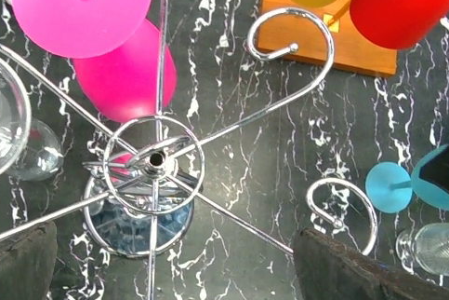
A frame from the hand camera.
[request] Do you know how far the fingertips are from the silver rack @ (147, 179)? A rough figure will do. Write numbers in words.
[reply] Eight centimetres.
